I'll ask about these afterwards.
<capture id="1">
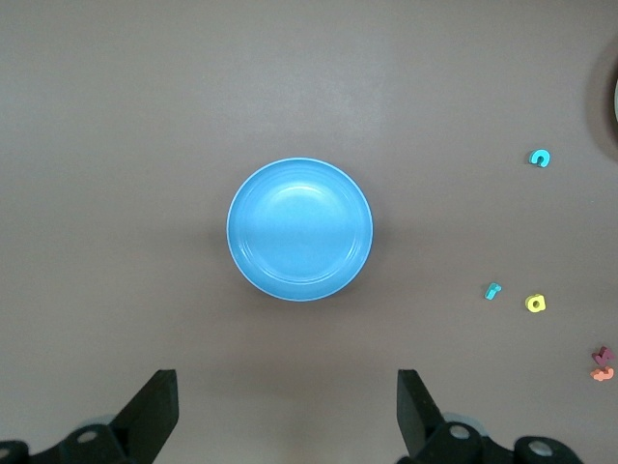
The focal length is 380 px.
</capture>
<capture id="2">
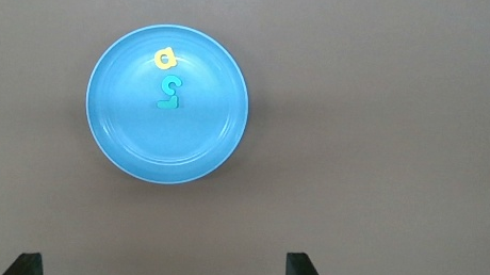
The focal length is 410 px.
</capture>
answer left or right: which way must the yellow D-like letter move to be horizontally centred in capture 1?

left

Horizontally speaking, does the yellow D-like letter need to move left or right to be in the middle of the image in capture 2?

right

